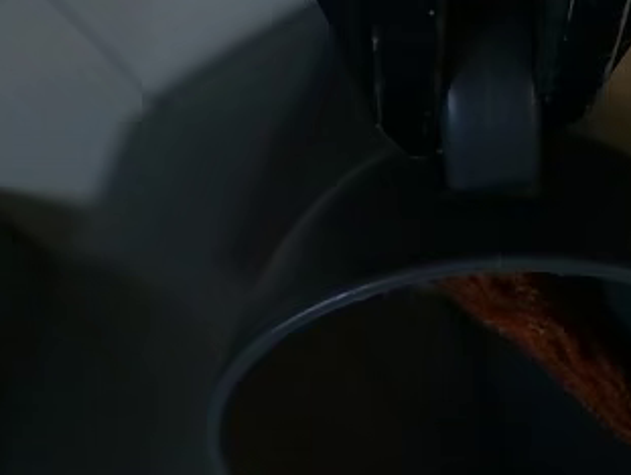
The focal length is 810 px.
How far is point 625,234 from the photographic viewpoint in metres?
0.08

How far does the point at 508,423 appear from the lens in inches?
6.60

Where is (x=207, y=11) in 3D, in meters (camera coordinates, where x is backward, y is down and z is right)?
(-0.930, -0.259, -0.122)

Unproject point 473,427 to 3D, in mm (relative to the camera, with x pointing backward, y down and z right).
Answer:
(-169, 40, 34)

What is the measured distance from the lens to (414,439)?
0.539 feet

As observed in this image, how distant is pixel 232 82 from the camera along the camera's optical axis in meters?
0.92

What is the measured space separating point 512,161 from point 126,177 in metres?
0.89

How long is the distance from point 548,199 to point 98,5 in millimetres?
925

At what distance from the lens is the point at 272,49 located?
0.91 metres

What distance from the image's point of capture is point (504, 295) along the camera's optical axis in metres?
0.12

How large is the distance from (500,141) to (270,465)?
0.240 ft

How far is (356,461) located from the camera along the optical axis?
15.4cm

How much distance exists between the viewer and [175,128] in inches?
36.91

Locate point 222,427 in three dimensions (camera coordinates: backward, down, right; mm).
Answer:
(-110, 26, -13)

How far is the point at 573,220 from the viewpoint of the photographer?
0.08 meters
